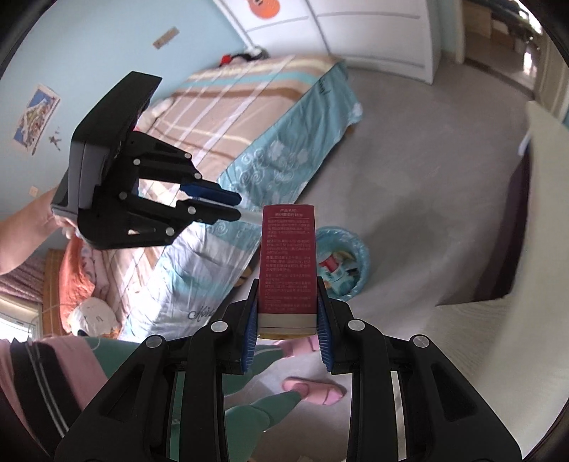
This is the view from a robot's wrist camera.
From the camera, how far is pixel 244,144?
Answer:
662 millimeters.
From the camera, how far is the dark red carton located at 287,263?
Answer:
97 millimeters.
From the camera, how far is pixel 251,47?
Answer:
1501 millimeters.
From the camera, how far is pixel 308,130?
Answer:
757 millimeters.
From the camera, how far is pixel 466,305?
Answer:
335 millimeters.
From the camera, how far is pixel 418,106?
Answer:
928 millimeters.
